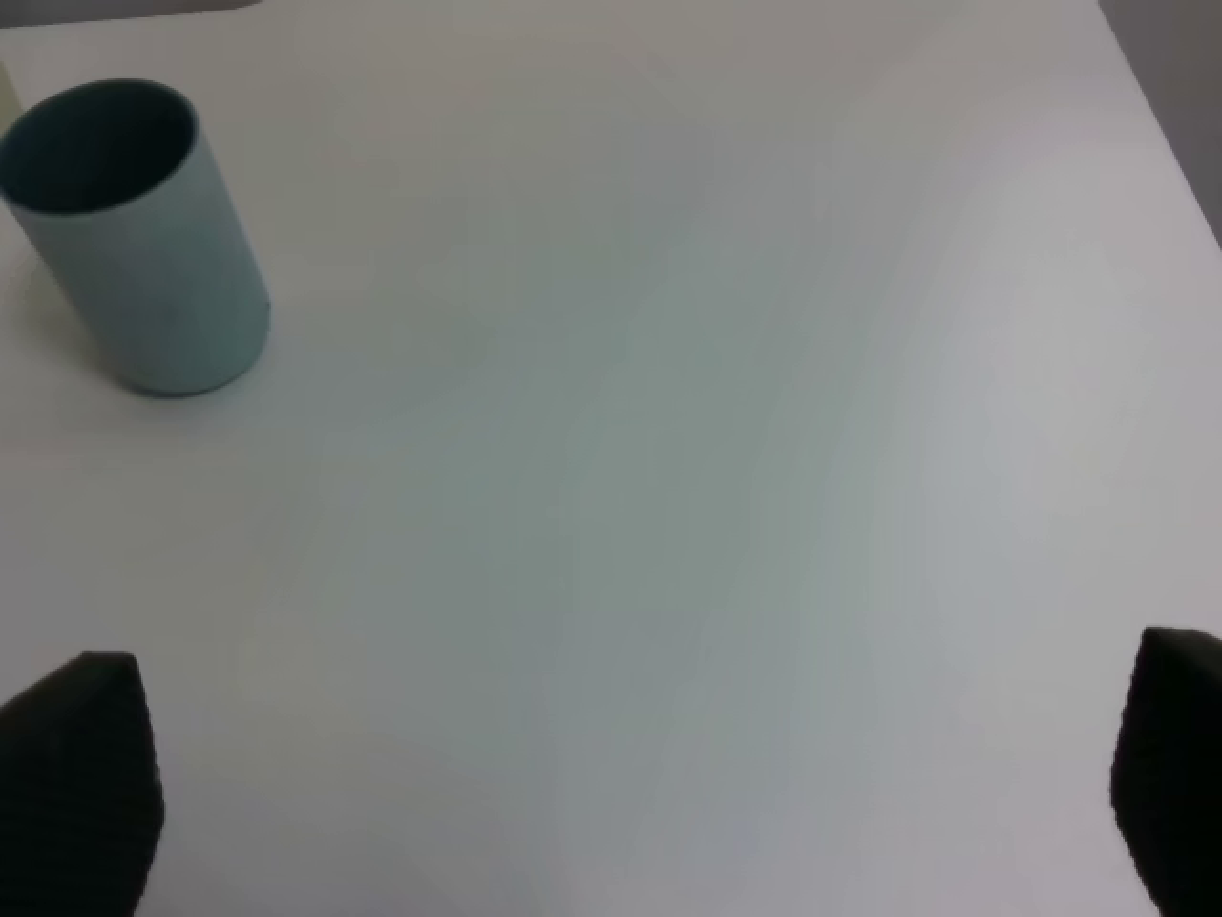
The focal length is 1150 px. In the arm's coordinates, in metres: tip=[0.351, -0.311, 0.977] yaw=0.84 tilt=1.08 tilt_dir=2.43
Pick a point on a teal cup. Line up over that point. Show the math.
Teal cup: pixel (136, 237)
Spot straight below the gripper: below the picture
Error right in the picture ≈ -0.159 m
Error up in the picture ≈ 0.245 m
Picture right, in the arm's axes = (cos(yaw), sin(yaw)) = (cos(0.84), sin(0.84)) = (0.667, 0.745)
Picture up, in the arm's axes = (-sin(yaw), cos(yaw)) = (-0.745, 0.667)
Move = error right · picture right + error up · picture up = -0.159 · (0.667, 0.745) + 0.245 · (-0.745, 0.667) = (-0.289, 0.045) m
New position = tip + move = (0.351, -0.311) + (-0.289, 0.045) = (0.062, -0.266) m
Length of the move = √((-0.289)² + 0.045²) = 0.292 m
Lined up before the move (within 0.02 m)? 0.292 ≥ 0.02, so no
